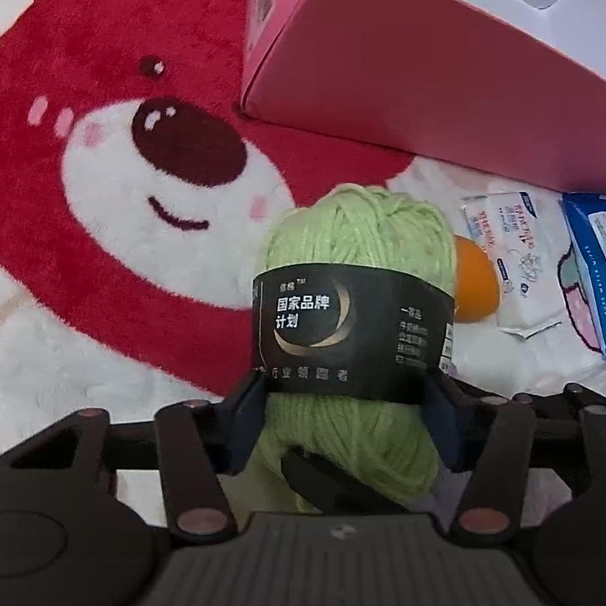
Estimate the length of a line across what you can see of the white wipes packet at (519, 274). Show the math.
True span ~ 8.0 cm
Edges: (495, 193), (537, 332)
Span in the image = sqrt((537 - 495)**2 + (332 - 193)**2) = 145 px
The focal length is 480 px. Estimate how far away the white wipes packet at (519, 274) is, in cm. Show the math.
Depth = focal length * true span / span in the image = 480 * 8.0 / 145 = 26.5 cm
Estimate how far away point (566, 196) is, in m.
0.300
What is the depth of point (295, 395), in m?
0.137
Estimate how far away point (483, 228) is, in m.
0.256
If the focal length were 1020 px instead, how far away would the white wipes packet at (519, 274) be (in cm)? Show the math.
Depth = focal length * true span / span in the image = 1020 * 8.0 / 145 = 56.3 cm
